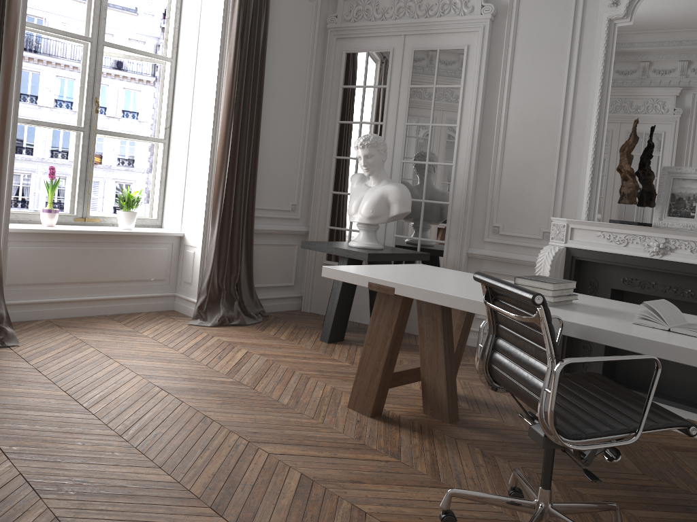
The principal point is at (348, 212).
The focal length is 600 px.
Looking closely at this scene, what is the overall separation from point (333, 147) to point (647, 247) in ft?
9.37

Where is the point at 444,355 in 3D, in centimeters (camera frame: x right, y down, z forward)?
(52, 77, 324)

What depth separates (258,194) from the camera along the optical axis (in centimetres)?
544

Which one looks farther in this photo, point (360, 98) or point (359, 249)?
point (360, 98)

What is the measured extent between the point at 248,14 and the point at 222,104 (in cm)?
79

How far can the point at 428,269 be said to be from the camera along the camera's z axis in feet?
12.2

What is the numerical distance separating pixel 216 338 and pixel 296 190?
1.76 m

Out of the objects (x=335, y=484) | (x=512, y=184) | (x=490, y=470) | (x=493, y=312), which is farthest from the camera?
(x=512, y=184)

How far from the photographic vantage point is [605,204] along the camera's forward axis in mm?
4487

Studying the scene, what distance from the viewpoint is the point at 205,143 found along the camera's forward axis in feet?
16.8

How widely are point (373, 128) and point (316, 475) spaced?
141 inches

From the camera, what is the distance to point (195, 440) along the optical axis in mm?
2681

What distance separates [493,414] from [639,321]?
1262mm

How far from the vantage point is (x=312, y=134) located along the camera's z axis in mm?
5824

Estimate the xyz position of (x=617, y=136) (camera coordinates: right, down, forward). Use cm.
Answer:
(199, -56, 445)

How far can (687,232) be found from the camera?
3.73 m

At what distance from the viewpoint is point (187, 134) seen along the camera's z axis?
17.3 ft

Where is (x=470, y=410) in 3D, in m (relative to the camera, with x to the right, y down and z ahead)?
(0.70, 1.13, 3.43)

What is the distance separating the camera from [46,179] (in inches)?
294

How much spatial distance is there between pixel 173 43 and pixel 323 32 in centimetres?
141

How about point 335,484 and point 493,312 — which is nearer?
point 493,312

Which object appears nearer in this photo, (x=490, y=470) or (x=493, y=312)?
(x=493, y=312)

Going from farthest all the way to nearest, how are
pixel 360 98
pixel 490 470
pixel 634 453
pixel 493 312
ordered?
pixel 360 98 → pixel 634 453 → pixel 490 470 → pixel 493 312
